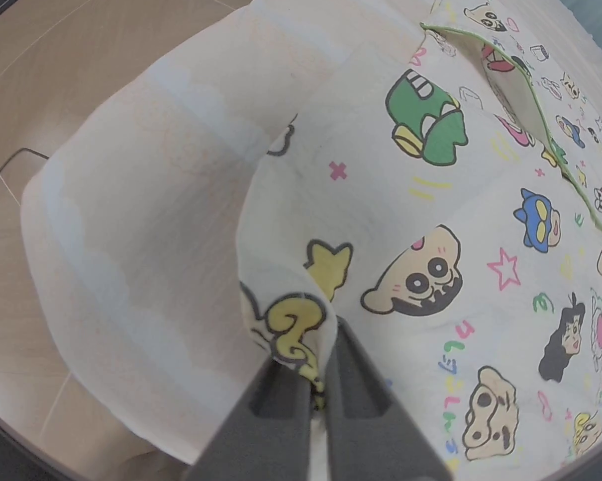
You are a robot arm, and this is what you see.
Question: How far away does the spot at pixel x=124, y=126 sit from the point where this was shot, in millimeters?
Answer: 98

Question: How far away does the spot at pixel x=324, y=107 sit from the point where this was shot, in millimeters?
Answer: 100

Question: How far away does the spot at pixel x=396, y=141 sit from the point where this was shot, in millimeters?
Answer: 102

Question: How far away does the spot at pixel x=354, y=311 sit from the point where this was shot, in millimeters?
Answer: 98

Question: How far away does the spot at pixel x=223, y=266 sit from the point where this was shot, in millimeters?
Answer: 92

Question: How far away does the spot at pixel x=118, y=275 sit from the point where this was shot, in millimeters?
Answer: 85

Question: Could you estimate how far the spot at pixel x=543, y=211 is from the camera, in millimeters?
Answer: 125

